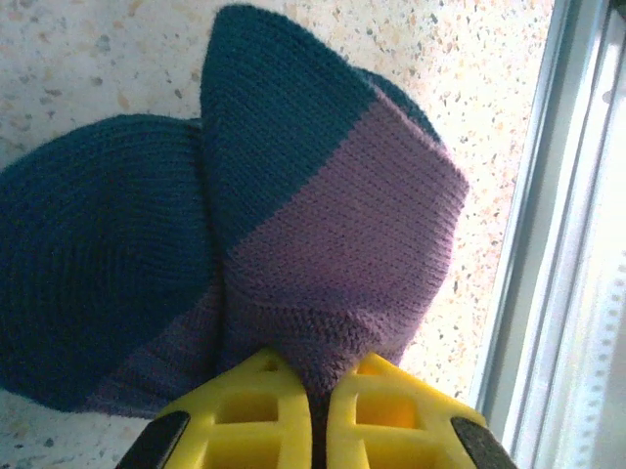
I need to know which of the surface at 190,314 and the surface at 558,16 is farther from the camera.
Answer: the surface at 558,16
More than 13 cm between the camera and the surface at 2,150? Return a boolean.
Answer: false
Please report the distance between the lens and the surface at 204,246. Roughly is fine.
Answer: 8 cm
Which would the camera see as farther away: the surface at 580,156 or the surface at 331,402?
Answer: the surface at 580,156
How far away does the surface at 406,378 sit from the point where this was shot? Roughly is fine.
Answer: 8 cm
